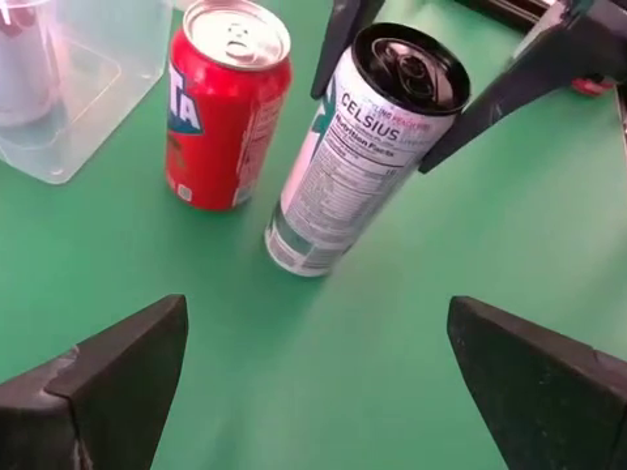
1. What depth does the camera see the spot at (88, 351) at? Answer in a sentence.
I'd estimate 70 millimetres.
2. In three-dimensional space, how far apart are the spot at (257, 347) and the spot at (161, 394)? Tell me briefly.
Roughly 169 millimetres in a straight line.
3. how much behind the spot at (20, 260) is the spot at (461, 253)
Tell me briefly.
By about 112 millimetres.
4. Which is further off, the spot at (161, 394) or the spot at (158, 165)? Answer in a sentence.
That would be the spot at (158, 165).
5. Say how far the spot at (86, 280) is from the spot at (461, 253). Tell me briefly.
Estimated: 271 millimetres.
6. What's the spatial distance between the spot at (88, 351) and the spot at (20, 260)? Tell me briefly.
208 millimetres or so.
